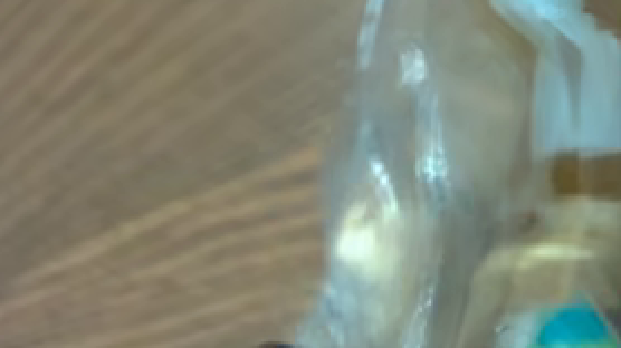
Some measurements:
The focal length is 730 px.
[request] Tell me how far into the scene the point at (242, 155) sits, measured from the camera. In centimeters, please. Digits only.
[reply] 24.2
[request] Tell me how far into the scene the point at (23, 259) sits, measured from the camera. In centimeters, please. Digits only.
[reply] 31.3
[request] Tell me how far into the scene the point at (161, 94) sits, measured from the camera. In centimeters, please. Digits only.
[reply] 25.1
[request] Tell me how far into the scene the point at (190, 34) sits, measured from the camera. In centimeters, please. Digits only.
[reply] 23.7
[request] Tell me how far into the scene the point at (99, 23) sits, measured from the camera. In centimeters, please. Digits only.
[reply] 25.4
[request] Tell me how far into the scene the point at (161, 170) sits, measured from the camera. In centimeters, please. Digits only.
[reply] 26.1
